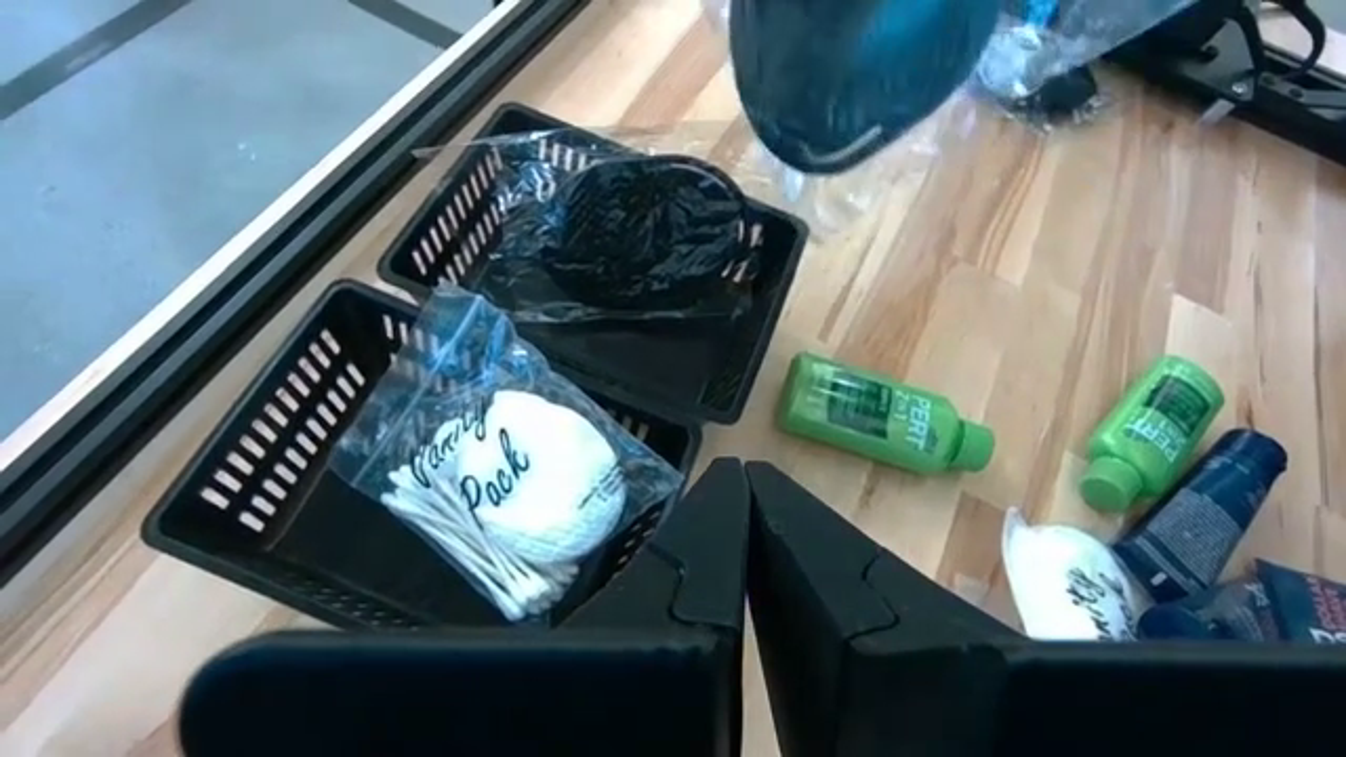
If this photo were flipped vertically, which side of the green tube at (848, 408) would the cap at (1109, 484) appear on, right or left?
Right
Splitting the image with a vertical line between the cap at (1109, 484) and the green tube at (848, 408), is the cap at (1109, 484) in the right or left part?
Right
